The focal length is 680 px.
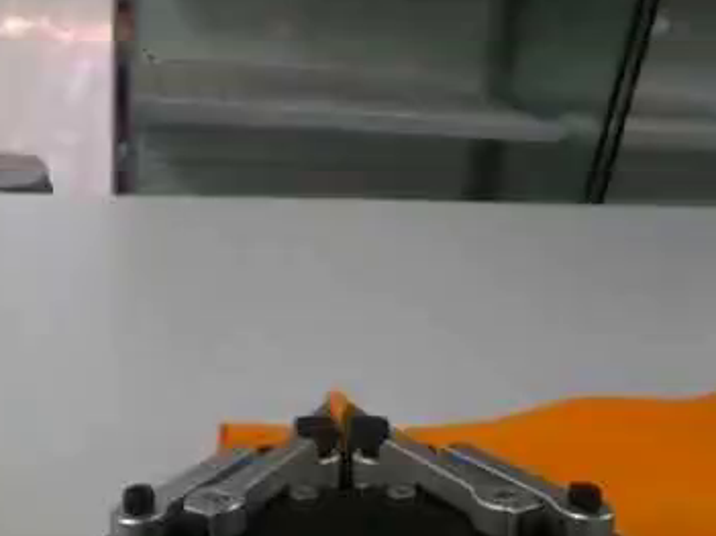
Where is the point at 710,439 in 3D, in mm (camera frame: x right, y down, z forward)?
(168, 82, 337)

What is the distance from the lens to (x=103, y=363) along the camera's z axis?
32.4cm

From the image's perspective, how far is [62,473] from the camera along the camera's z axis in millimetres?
253

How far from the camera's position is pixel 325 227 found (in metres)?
0.54

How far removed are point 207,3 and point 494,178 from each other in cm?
83.8

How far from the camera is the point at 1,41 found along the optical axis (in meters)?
1.55

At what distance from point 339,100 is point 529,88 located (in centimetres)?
54.2

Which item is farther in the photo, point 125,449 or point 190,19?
point 190,19

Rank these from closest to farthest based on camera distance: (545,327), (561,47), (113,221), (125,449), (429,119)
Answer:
(125,449), (545,327), (113,221), (429,119), (561,47)

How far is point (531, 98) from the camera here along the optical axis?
163.7 centimetres

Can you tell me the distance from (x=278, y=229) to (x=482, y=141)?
1.35 m

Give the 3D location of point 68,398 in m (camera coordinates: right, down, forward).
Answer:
(-0.132, 0.059, 0.296)

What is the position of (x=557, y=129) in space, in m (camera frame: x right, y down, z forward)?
(0.422, -0.296, 1.472)

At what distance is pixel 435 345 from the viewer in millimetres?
392

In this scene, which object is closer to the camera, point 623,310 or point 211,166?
point 623,310

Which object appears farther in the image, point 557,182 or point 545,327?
point 557,182

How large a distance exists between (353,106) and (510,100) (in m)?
0.54

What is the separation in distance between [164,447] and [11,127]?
162.6 centimetres

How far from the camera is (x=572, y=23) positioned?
58.70 inches

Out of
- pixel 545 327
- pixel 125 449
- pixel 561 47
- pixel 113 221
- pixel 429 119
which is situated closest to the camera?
pixel 125 449

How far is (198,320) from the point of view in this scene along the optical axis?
0.38m

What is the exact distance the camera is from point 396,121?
1.32 meters

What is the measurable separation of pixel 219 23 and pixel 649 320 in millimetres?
1286
